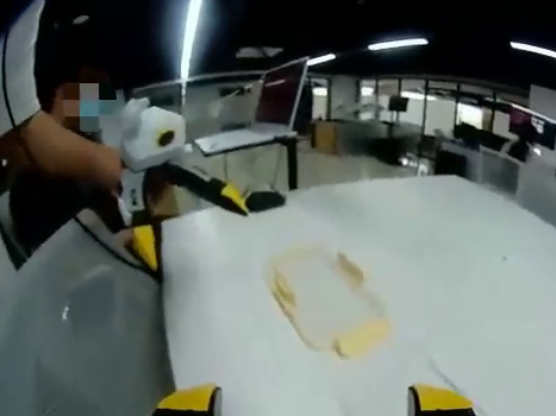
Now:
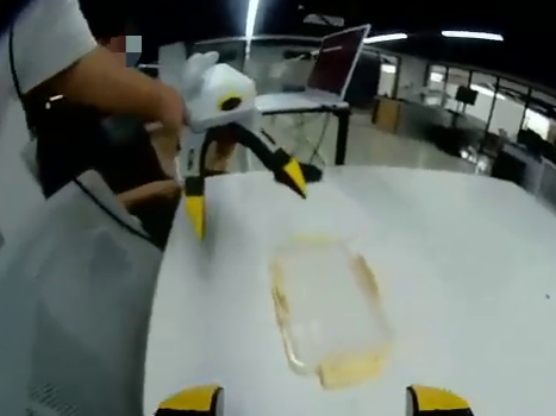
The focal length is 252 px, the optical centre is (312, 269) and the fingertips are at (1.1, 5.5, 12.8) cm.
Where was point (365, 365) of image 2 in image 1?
[372, 336]
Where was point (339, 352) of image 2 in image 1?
[345, 331]
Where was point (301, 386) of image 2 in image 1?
[320, 360]
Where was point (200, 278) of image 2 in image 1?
[203, 294]
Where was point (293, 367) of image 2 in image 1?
[310, 346]
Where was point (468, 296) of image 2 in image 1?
[439, 272]
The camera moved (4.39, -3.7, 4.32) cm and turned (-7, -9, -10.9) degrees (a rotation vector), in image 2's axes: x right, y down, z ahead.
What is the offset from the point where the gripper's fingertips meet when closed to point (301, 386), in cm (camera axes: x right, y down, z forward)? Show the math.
Same point in image 1: (320, 360)
Lens distortion: too large to triangulate
Depth ~ 20.5 cm
Right of the camera ~ -0.9 cm
Down from the camera ~ 10.3 cm
From the fingertips = (right, down, depth) - fingertips = (-0.9, 10.3, 20.5) - (1.1, 5.5, 12.8) = (-2.0, 4.8, 7.7) cm
Is that point where the fingertips would close? no
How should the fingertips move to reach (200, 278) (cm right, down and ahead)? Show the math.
Same point in image 1: (203, 294)
Lens distortion: small
Without the rotation = (203, 294) rotated by (7, 9, 10.9) degrees = (247, 246)
Shift in x = 247 - 200 = 47 px
Pixels from centre = 247 - 312 = -65 px
Depth = (focal length * move right - pixels from centre * move ahead) / shift = (252 * 4.39 - (-65) * 4.32) / 47 = (1106.28 - (-280.8)) / 47 = 1387.08 / 47 = 29.5 cm
Right of the camera ~ -14.0 cm
Down from the camera ~ 1.1 cm
From the fingertips = (right, down, depth) - fingertips = (-14.0, 1.1, 29.5) - (1.1, 5.5, 12.8) = (-15.1, -4.4, 16.7) cm
Is that point where the fingertips would close? no
